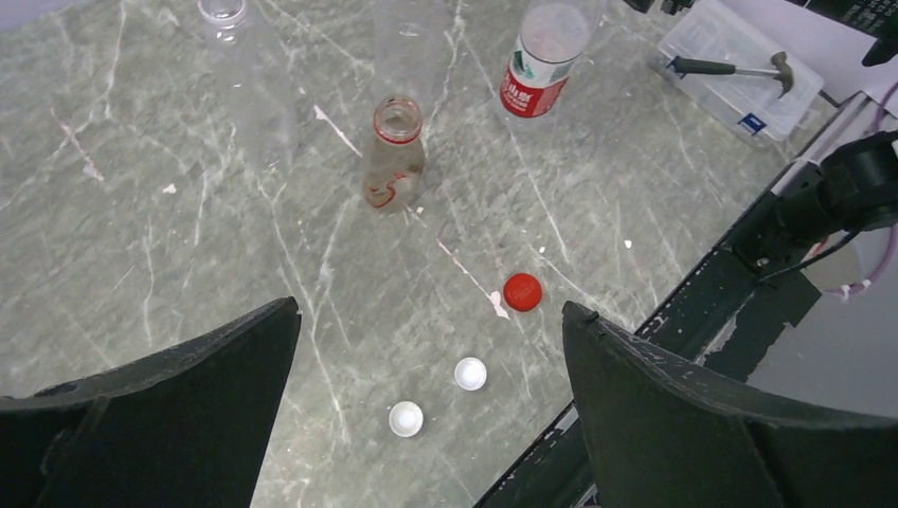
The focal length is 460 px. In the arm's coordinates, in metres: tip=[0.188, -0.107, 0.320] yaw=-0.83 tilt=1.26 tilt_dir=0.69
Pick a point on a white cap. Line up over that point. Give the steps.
White cap: at (407, 417)
Spot straight below the gripper: (393, 391)
Gap right in the image ≈ 0.014 m
Gap up in the image ≈ -0.023 m
Image right, in the arm's axes = (cos(yaw), sin(yaw)) = (cos(-0.83), sin(-0.83)) = (0.675, -0.738)
Image up, in the arm's axes = (-sin(yaw), cos(yaw)) = (0.738, 0.675)
Move = gap right * image right + gap up * image up = 0.014 * (0.675, -0.738) + (-0.023) * (0.738, 0.675) = (-0.008, -0.026) m
New position = tip + move = (0.188, -0.107) + (-0.008, -0.026) = (0.180, -0.133) m
Length of the move = sqrt((-0.008)^2 + (-0.026)^2) = 0.027 m
Lined up already (within 0.02 m)? 0.027 >= 0.02, so no
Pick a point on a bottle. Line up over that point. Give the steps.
Bottle: at (394, 148)
Spot straight below the gripper: (393, 391)
Gap right in the image ≈ -0.013 m
Gap up in the image ≈ 0.189 m
Image right, in the arm's axes = (cos(yaw), sin(yaw)) = (cos(-0.83), sin(-0.83)) = (0.675, -0.738)
Image up, in the arm's axes = (-sin(yaw), cos(yaw)) = (0.738, 0.675)
Move = gap right * image right + gap up * image up = -0.013 * (0.675, -0.738) + 0.189 * (0.738, 0.675) = (0.131, 0.137) m
New position = tip + move = (0.188, -0.107) + (0.131, 0.137) = (0.319, 0.030) m
Length of the move = sqrt(0.131^2 + 0.137^2) = 0.190 m
Lined up already (within 0.02 m)? 0.190 >= 0.02, so no
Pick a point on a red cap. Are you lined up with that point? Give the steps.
Red cap: at (522, 290)
Spot straight below the gripper: (393, 391)
Gap right in the image ≈ 0.130 m
Gap up in the image ≈ 0.105 m
Image right, in the arm's axes = (cos(yaw), sin(yaw)) = (cos(-0.83), sin(-0.83)) = (0.675, -0.738)
Image up, in the arm's axes = (-sin(yaw), cos(yaw)) = (0.738, 0.675)
Move = gap right * image right + gap up * image up = 0.130 * (0.675, -0.738) + 0.105 * (0.738, 0.675) = (0.165, -0.025) m
New position = tip + move = (0.188, -0.107) + (0.165, -0.025) = (0.353, -0.132) m
Length of the move = sqrt(0.165^2 + (-0.025)^2) = 0.167 m
Lined up (within 0.02 m)? 0.167 >= 0.02, so no
